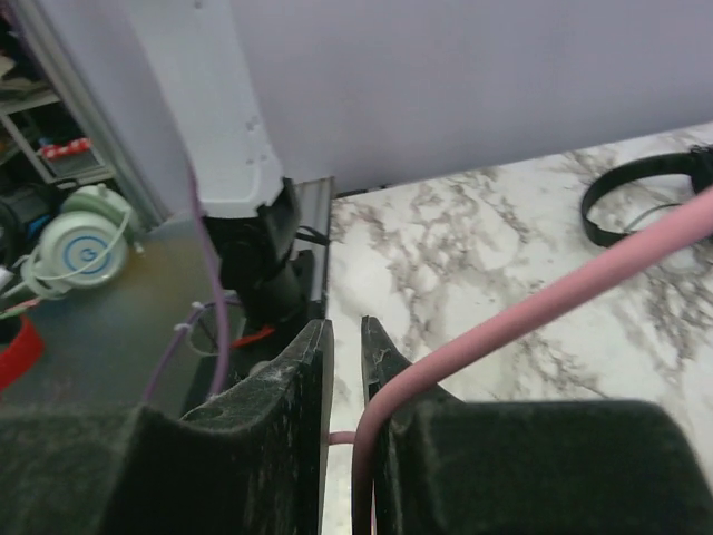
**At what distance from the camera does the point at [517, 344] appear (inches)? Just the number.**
15.0

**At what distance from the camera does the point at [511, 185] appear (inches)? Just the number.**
22.6

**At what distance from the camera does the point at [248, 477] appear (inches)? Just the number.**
2.1

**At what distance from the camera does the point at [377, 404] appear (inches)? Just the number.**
3.0

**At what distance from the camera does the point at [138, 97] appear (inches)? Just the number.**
24.1

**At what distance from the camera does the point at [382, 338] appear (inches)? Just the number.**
4.7

